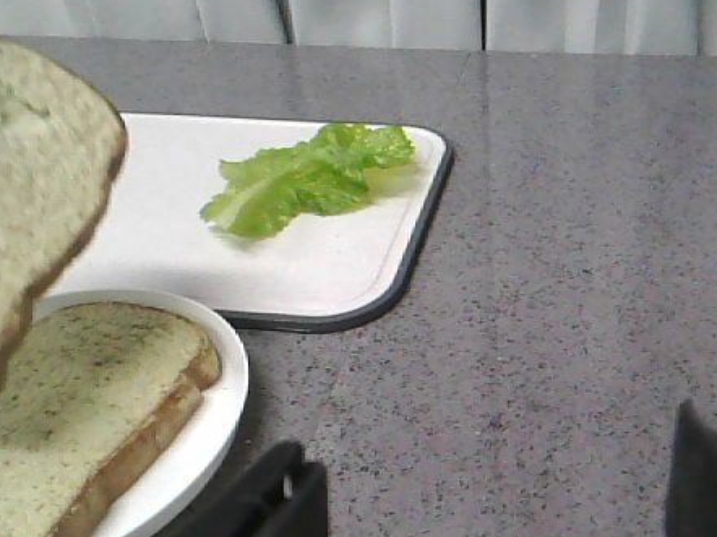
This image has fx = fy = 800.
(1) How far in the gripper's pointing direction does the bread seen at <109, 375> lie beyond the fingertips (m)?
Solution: 0.237
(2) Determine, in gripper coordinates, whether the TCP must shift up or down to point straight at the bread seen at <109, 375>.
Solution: down
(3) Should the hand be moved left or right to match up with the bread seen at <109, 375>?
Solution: left
